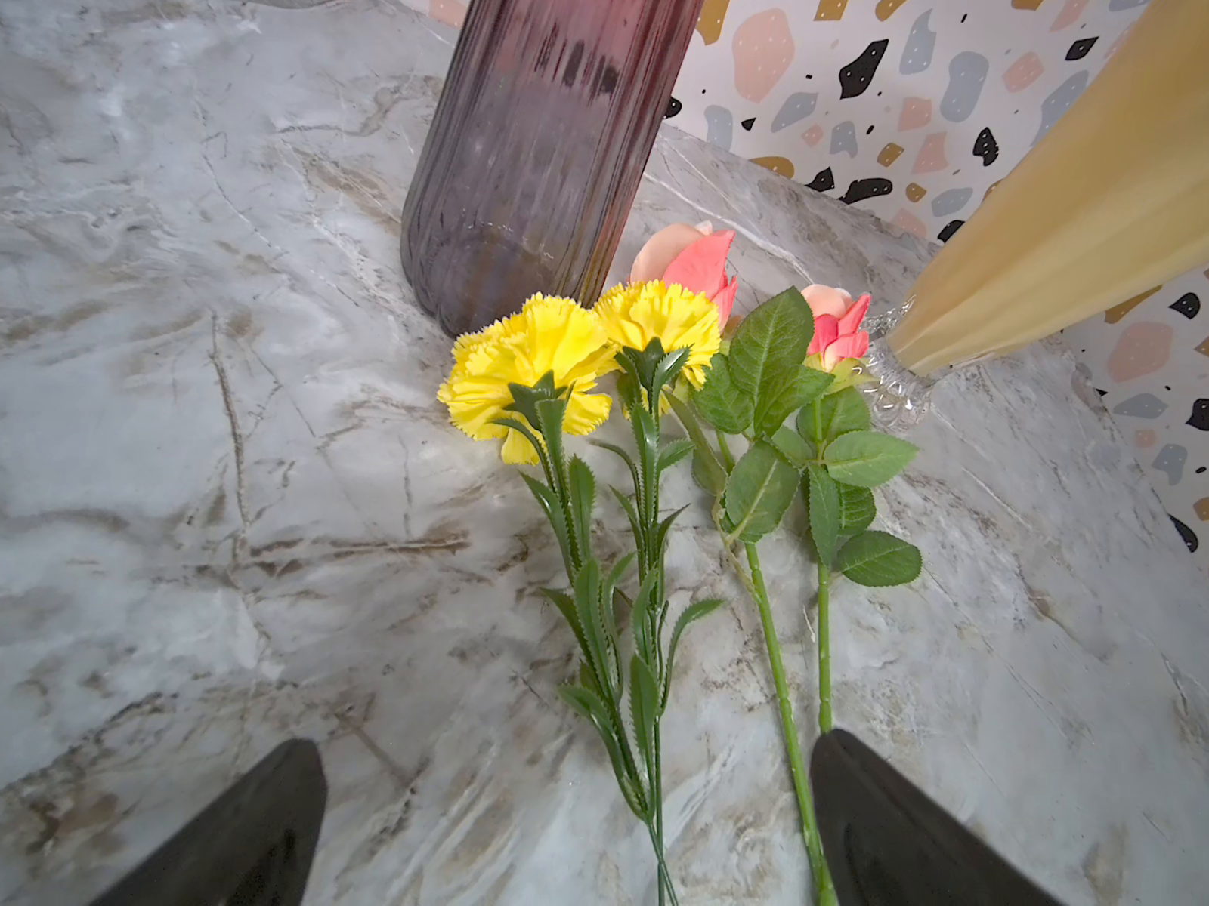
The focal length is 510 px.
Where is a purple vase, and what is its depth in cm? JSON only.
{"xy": [561, 73], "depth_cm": 17.3}
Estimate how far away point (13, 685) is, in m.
0.144
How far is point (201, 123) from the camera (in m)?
0.248
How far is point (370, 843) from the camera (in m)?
0.159
